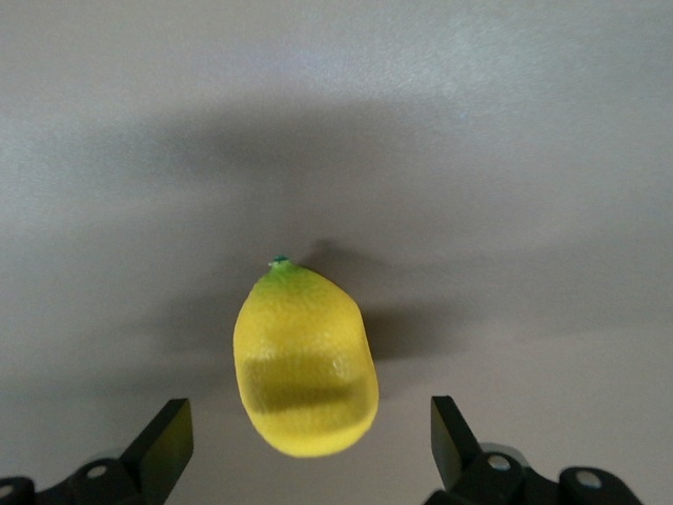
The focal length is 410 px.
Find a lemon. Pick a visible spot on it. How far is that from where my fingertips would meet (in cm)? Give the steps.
Where the fingertips would meet: at (312, 402), depth ≈ 16.4 cm
Lemon: at (307, 381), depth ≈ 16.6 cm
Ahead = object depth - fingertip depth = 16.6 - 16.4 = 0.2 cm
Right of the fingertips ≈ -0.2 cm
Down from the fingertips ≈ -0.8 cm
Distance = sqrt(ahead^2 + right^2 + down^2) = sqrt(0.2^2 + (-0.2)^2 + (-0.8)^2) = 0.8 cm
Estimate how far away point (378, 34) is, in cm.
16.5
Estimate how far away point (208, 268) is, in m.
0.204
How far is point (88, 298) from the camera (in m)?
0.213
